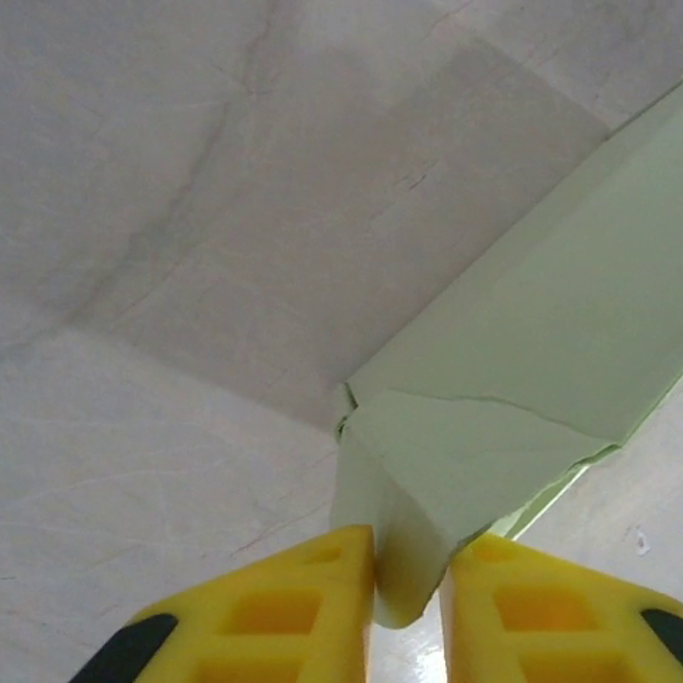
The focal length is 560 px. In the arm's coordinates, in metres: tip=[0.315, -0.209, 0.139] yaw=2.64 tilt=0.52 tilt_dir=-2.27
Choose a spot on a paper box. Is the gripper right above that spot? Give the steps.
Paper box: pixel (595, 315)
Where the gripper would land: (406, 554)
Gap right in the image ≈ 0.037 m
Gap up in the image ≈ 0.041 m
Image right, in the arm's axes = (cos(yaw), sin(yaw)) = (cos(2.64), sin(2.64)) = (-0.877, 0.481)
Image up, in the arm's axes = (-sin(yaw), cos(yaw)) = (-0.481, -0.877)
Move = gap right × image right + gap up × image up = 0.037 × (-0.877, 0.481) + 0.041 × (-0.481, -0.877) = (-0.052, -0.018) m
Target = tip + move = (0.315, -0.209) + (-0.052, -0.018) = (0.263, -0.227) m
Length of the move = √((-0.052)² + (-0.018)²) = 0.055 m
Lined up (within 0.02 m)? 0.055 ≥ 0.02, so no
